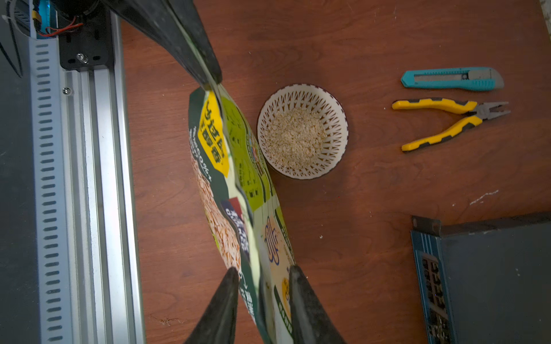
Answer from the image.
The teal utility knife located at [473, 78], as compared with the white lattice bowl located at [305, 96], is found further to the right in the image.
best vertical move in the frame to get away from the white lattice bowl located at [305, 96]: down
